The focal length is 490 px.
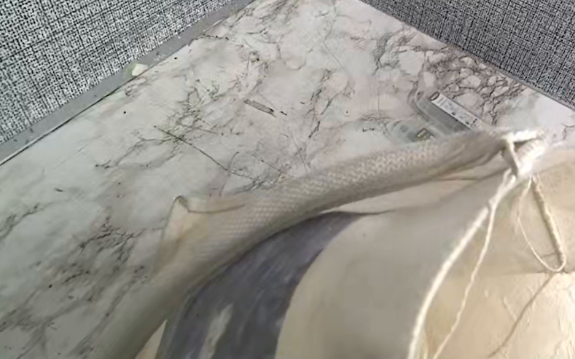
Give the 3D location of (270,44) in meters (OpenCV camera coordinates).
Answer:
(-0.019, -0.178, 0.683)

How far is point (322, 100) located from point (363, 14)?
0.660 ft

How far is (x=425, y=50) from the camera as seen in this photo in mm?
704

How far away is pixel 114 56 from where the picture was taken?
2.043 ft

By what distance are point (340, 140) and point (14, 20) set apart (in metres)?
0.35

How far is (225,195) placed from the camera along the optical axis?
1.770 ft

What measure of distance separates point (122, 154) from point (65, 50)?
0.12 m

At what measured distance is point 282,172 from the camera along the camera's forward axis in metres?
0.56

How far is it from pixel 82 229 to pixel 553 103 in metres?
0.61

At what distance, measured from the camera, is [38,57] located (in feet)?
1.80

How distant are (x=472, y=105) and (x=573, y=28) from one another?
0.595 ft

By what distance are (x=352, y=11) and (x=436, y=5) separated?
135mm

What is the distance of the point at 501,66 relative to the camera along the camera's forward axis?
0.72 metres

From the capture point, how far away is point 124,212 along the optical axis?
52.2cm

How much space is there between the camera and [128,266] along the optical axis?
0.49 m

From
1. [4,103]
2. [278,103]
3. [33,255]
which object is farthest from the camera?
[278,103]

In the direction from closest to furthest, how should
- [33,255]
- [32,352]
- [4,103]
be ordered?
[32,352]
[33,255]
[4,103]

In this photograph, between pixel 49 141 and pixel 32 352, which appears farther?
pixel 49 141

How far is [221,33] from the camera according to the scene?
0.68m

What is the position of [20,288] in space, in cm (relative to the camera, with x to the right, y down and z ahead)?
(-21.9, 8.1, 47.6)

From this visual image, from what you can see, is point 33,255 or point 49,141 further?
point 49,141

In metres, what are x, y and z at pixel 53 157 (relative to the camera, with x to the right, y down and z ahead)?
(-0.232, -0.026, 0.555)
